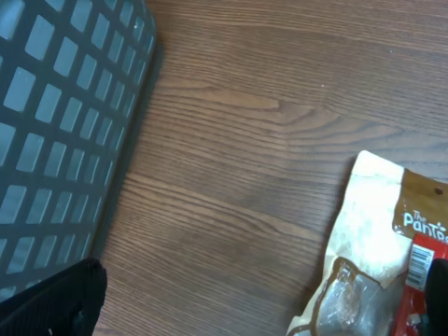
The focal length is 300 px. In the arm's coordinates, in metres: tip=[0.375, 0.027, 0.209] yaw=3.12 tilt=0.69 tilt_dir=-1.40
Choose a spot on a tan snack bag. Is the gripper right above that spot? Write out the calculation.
Tan snack bag: pixel (400, 204)
Going straight down, the gripper lands at: (293, 248)
Offset right in the picture ≈ 0.099 m
Offset up in the picture ≈ 0.042 m
Picture right, in the arm's axes = (cos(yaw), sin(yaw)) = (cos(3.12), sin(3.12)) = (-1.000, 0.022)
Picture up, in the arm's axes = (-sin(yaw), cos(yaw)) = (-0.022, -1.000)
Move = offset right × picture right + offset up × picture up = 0.099 × (-1.000, 0.022) + 0.042 × (-0.022, -1.000) = (-0.100, -0.040) m
New position = tip + move = (0.375, 0.027) + (-0.100, -0.040) = (0.275, -0.013) m
Length of the move = √((-0.100)² + (-0.040)²) = 0.108 m
Lined up (within 0.02 m)? 0.108 ≥ 0.02, so no
